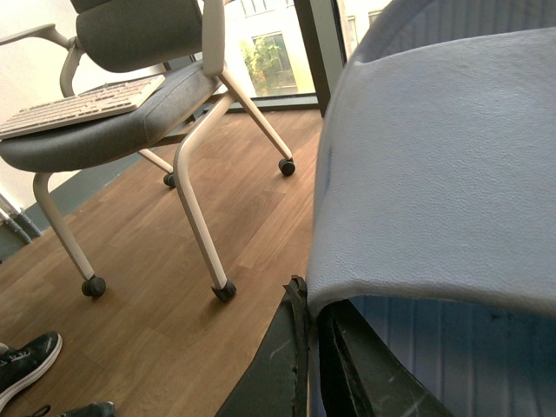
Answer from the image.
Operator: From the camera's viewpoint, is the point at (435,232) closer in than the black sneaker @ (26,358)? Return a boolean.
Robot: true
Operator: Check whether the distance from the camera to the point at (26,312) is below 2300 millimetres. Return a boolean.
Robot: true
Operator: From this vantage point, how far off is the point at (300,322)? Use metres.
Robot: 0.074 metres
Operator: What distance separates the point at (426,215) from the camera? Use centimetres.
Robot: 6.8 centimetres
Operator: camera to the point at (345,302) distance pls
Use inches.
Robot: 3.0 inches
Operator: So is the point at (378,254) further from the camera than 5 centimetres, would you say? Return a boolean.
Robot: true
